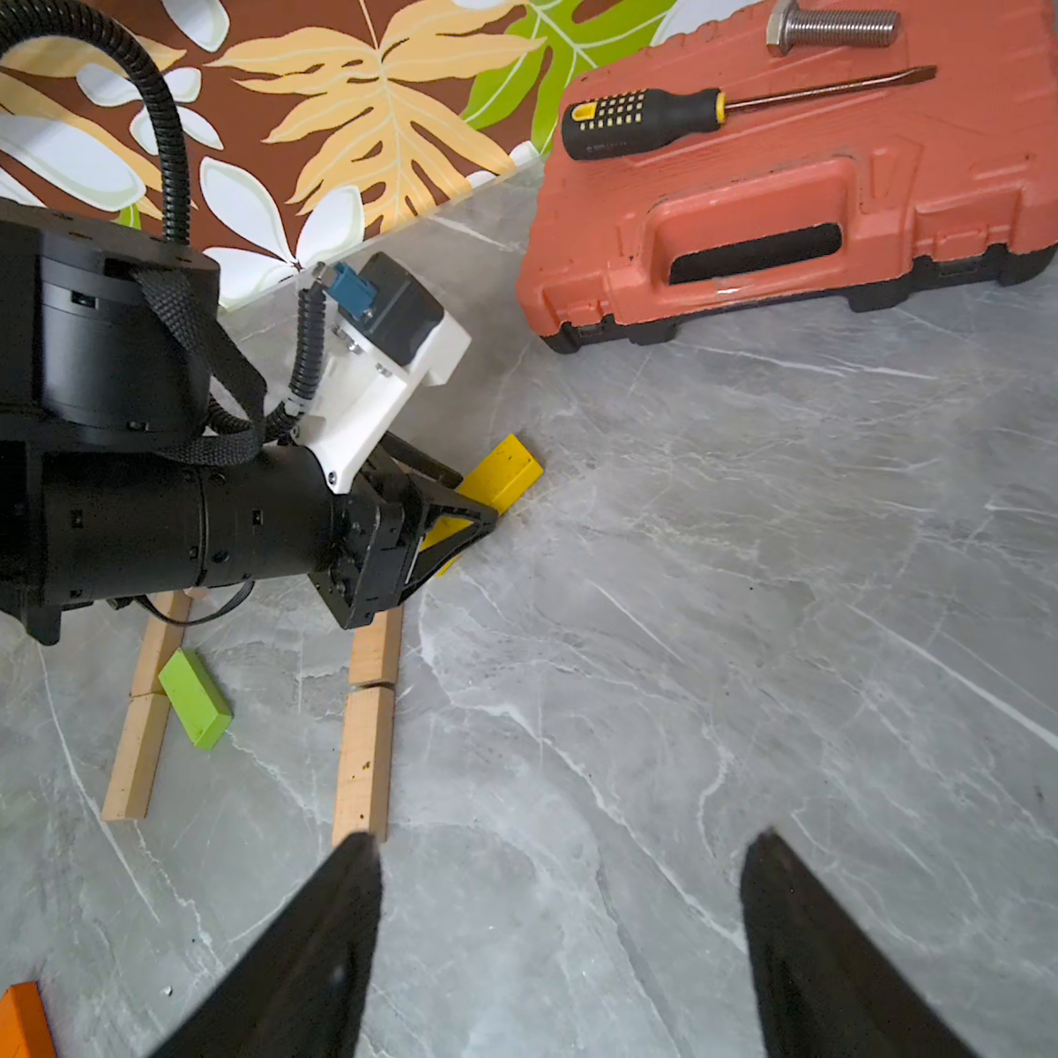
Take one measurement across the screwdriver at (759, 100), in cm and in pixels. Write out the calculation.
Actual size ≈ 19.0 cm
Edge pixels: (561, 136), (936, 69)
Size in pixels = √((936 − 561)² + (136 − 69)²) = 381 px
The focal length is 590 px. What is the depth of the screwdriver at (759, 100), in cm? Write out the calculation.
Depth = focal length × actual size / size in pixels = 590 × 19.0 / 381 = 29.4 cm
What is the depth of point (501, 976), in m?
0.267
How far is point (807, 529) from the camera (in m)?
0.285
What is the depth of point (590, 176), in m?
0.364
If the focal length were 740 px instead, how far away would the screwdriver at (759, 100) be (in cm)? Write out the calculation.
Depth = focal length × actual size / size in pixels = 740 × 19.0 / 381 = 36.9 cm
